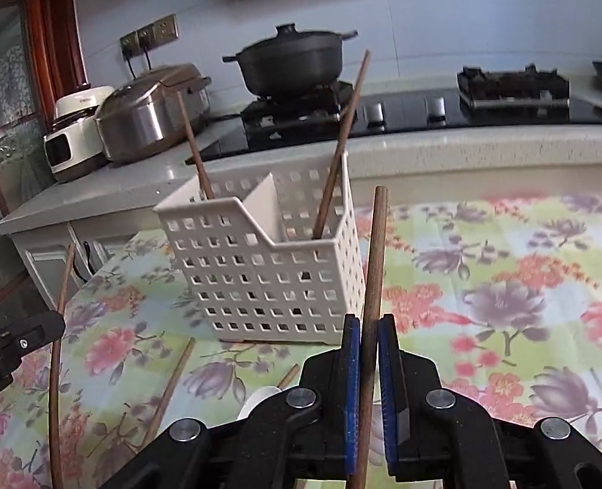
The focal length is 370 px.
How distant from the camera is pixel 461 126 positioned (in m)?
0.50

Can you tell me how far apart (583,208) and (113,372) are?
0.63 metres

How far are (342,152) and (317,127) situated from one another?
1.321 feet

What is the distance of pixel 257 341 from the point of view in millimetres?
345

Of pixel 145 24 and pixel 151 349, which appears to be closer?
pixel 151 349

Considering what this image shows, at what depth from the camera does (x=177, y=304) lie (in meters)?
0.44

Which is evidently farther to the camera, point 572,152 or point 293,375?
point 572,152

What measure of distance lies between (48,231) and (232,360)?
2.556ft

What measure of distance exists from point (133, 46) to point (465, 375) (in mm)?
1368

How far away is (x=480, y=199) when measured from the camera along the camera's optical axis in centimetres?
48.7

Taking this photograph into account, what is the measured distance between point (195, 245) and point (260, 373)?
4.80 inches

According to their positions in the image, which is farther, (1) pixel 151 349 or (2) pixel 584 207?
(2) pixel 584 207

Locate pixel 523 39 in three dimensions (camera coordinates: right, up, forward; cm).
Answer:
(60.1, 58.4, 77.9)

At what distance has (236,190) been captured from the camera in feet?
1.14

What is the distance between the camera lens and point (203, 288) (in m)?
0.32

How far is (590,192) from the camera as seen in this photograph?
42.8cm

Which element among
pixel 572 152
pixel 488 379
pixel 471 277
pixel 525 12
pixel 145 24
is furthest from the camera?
pixel 145 24

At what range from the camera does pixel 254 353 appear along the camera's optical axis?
333 mm

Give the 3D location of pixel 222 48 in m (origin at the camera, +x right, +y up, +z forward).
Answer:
(-0.270, 0.608, 1.031)

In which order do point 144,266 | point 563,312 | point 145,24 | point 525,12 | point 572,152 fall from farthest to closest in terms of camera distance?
point 145,24, point 525,12, point 144,266, point 572,152, point 563,312

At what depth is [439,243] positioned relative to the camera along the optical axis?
1.370ft

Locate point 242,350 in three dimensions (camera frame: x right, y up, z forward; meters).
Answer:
(-0.058, -0.100, 0.340)

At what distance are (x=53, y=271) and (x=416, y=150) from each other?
3.247 ft
